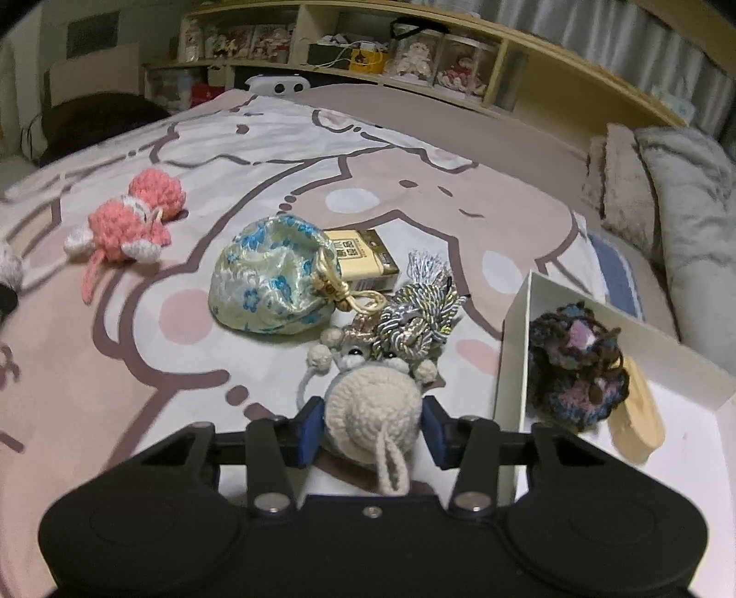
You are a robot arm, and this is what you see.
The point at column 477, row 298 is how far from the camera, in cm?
28.3cm.
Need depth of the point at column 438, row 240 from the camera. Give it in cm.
32.8cm.
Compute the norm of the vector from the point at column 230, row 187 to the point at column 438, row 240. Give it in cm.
22.5cm.
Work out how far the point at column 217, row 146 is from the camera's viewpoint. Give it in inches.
15.3in.
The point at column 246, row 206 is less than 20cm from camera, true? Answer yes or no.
No.
